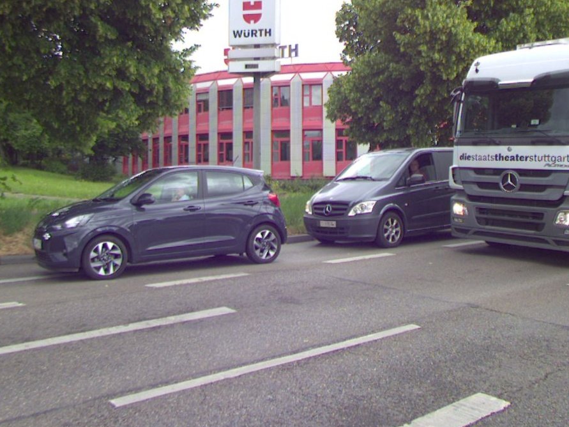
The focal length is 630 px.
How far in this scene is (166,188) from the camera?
1030cm

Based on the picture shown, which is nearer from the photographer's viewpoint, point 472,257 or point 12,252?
point 472,257

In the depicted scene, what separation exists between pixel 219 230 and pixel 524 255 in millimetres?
4757

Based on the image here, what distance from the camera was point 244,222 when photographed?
30.8 ft

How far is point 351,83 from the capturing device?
19.1 m

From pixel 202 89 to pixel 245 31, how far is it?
1763 cm

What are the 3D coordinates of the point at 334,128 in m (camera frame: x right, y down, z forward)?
(3.17, -5.08, 39.33)

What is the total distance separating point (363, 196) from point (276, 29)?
1663cm

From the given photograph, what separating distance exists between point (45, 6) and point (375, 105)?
1126 cm

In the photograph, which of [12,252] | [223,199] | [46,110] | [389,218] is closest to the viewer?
[223,199]

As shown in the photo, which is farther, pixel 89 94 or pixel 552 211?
pixel 89 94

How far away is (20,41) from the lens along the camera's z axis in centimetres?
1016

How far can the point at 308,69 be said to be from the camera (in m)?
39.8

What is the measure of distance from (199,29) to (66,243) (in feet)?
20.6

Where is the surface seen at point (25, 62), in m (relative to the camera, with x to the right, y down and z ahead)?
(-4.62, -2.58, 11.09)

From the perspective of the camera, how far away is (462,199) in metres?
10.7

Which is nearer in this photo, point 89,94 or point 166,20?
point 166,20

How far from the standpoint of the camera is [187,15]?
11956 millimetres

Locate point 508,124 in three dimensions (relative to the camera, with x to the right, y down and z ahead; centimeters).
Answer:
(407, -157, 1146)

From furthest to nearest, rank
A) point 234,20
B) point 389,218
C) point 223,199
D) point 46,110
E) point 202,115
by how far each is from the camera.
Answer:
point 202,115 > point 234,20 > point 46,110 > point 389,218 > point 223,199

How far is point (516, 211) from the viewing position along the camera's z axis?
32.3 ft

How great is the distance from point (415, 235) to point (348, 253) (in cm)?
345

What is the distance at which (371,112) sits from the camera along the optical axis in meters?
19.0
